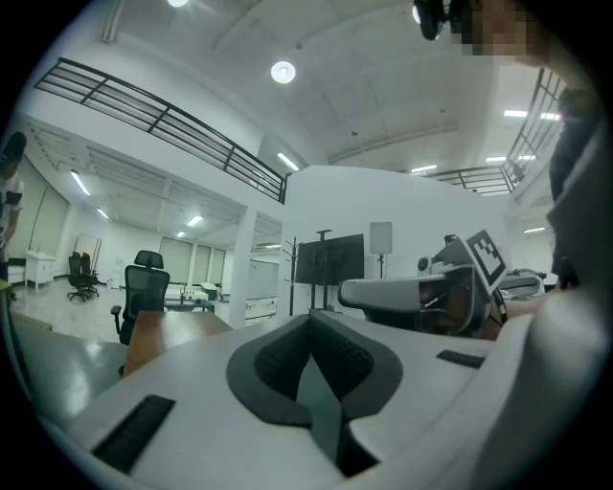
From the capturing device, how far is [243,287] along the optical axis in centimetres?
231.2

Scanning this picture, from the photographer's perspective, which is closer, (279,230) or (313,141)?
(279,230)

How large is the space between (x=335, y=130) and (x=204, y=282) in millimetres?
8392

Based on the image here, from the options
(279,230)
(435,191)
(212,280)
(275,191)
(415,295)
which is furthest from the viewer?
(212,280)

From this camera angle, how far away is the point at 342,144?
5276mm

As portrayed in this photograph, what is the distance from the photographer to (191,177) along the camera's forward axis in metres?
1.707

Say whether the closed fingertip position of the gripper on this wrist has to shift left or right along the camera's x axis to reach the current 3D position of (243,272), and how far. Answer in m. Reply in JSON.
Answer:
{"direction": "left", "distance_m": 1.105}

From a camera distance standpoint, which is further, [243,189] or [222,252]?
[222,252]

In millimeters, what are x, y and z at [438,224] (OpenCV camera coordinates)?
(1824, -276, 1610)

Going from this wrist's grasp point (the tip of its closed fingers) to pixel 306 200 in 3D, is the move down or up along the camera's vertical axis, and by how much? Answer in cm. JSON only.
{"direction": "up", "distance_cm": 99.9}

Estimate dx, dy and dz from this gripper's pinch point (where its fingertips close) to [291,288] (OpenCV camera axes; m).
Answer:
(-0.249, 0.627, 2.041)

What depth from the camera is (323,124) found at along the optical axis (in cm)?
442.1

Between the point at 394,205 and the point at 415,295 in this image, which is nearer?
the point at 415,295

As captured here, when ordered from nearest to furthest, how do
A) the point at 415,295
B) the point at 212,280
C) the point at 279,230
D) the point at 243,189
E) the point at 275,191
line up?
the point at 415,295 < the point at 243,189 < the point at 275,191 < the point at 279,230 < the point at 212,280

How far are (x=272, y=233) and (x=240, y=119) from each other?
3465 mm

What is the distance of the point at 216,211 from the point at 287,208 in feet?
5.814

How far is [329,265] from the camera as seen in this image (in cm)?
200.7

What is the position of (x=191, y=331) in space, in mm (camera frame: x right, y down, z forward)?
(-672, 507, 628)

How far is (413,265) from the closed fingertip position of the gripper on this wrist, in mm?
2134

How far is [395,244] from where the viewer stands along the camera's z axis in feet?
6.232

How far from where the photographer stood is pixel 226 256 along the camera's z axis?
6154mm

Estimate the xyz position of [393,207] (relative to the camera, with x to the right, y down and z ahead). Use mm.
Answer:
(1333, -577, 2029)

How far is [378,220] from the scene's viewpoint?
2113mm

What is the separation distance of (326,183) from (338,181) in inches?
11.04

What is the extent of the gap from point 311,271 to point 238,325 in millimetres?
1529

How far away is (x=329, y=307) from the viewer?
188.0 centimetres

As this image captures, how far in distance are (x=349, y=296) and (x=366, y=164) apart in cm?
731.1
